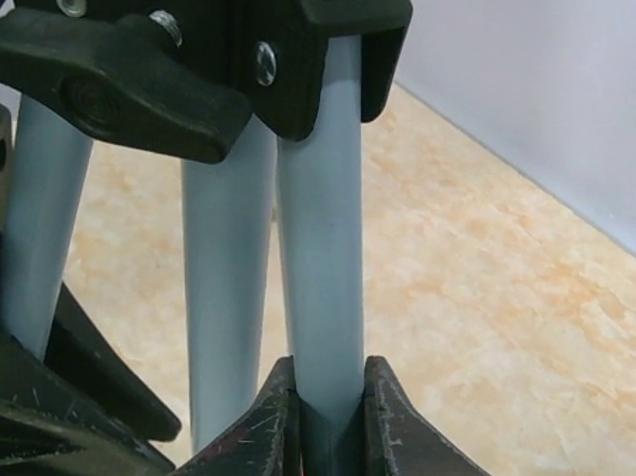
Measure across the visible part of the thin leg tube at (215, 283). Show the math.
Actual span ≈ 1.7 cm
Endpoints: (186, 282), (264, 287)
Span in pixels = √((264 - 186)² + (287 - 282)²) = 78 px
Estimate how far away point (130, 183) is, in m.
0.538
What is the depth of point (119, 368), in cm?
18.4
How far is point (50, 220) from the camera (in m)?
0.132
